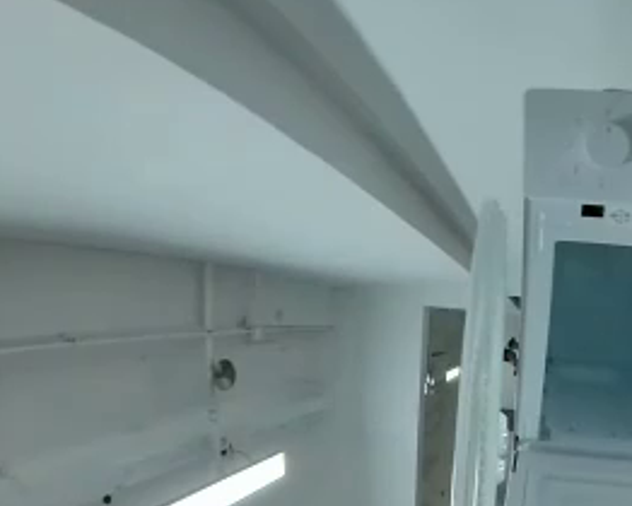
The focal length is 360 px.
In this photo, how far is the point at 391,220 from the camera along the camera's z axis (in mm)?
1311

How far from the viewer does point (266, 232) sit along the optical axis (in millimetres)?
1707

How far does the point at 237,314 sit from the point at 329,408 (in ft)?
5.42

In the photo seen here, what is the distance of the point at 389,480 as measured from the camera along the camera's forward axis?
3.25 meters

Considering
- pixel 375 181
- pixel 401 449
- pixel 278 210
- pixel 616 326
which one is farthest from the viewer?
pixel 401 449

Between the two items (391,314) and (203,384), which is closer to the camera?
(203,384)

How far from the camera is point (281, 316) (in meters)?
3.22

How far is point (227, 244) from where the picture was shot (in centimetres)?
200.6

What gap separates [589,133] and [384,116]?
0.72m

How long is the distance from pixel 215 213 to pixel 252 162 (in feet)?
1.72

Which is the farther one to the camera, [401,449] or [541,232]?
[401,449]

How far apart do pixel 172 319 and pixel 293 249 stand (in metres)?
0.95

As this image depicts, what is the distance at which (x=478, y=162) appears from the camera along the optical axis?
1.09 metres

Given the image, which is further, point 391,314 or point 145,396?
point 391,314

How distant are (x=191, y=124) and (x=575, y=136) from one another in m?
0.68

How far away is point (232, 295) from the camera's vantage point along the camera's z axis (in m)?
2.80

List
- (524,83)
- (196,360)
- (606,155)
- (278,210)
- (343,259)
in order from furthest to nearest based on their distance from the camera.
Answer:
(196,360) → (343,259) → (278,210) → (524,83) → (606,155)

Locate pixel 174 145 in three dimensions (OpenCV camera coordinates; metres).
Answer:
(-0.309, -0.237, 0.875)

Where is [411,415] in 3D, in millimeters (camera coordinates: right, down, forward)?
(850, 1551, 3244)

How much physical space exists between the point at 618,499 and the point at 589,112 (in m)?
0.44

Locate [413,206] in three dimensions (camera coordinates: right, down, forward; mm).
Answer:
(342, -182, 1366)

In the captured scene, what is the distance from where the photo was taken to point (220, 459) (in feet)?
8.85

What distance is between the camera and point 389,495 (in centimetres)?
322.5
